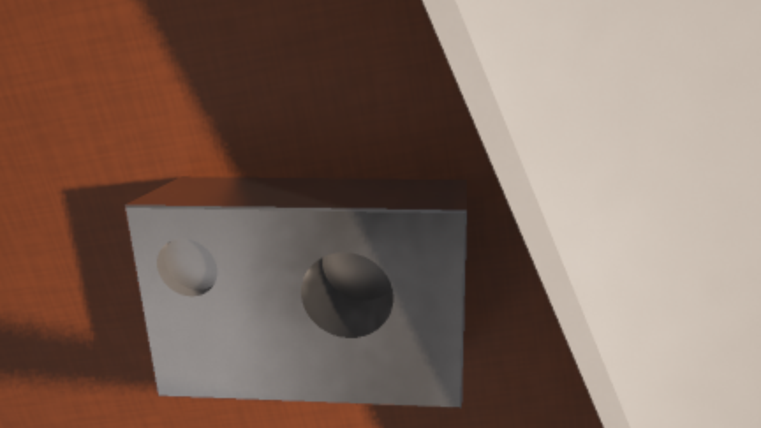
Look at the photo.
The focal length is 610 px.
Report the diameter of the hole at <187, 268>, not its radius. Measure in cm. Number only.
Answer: 1.4
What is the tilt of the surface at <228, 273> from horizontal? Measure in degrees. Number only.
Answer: 0
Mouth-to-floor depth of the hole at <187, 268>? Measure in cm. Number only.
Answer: 0.4
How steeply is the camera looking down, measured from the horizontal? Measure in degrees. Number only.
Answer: 72
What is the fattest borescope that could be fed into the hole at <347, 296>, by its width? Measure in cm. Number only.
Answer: 2.1
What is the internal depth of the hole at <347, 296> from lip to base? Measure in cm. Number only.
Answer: 2.1
